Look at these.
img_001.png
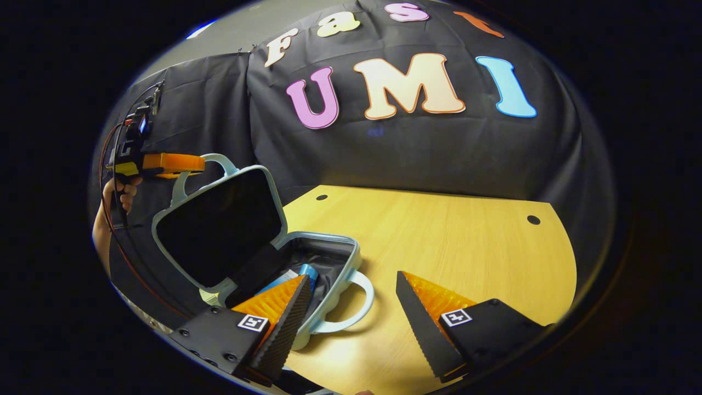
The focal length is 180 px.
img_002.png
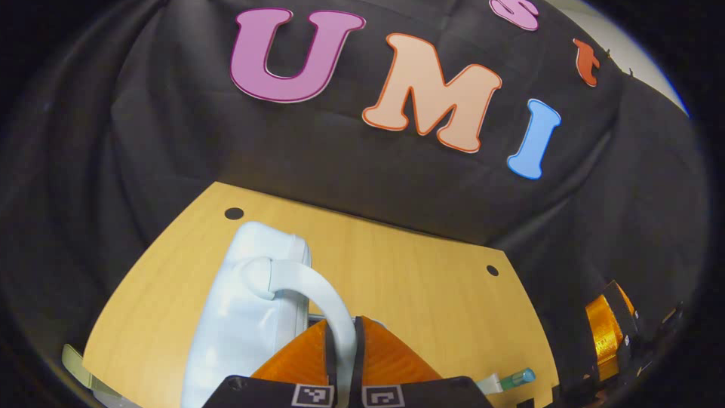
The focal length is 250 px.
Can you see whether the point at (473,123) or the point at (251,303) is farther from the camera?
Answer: the point at (473,123)
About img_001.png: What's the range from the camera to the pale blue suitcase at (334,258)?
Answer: approximately 41.6 centimetres
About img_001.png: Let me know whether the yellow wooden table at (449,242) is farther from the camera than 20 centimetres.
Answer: yes
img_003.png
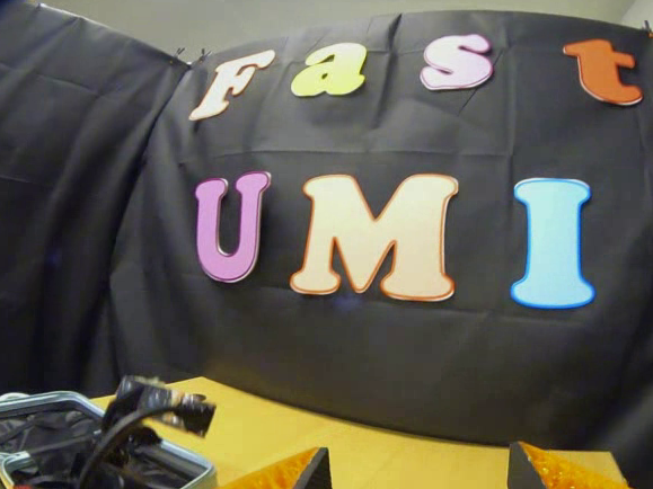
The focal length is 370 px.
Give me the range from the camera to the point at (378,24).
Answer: approximately 98.2 centimetres
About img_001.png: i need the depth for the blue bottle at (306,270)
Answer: approximately 38.0 centimetres
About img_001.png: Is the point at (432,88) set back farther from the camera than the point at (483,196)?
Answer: no
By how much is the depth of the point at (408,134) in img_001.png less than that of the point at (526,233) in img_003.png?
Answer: 8.8 centimetres
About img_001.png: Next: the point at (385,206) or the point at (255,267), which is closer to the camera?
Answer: the point at (255,267)
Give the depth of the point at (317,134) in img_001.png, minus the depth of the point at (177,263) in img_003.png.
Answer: -29.4 centimetres
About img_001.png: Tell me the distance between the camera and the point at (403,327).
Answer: approximately 23.7 centimetres
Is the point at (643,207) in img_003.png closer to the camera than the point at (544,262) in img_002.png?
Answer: yes
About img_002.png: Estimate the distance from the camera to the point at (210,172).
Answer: approximately 64.5 centimetres
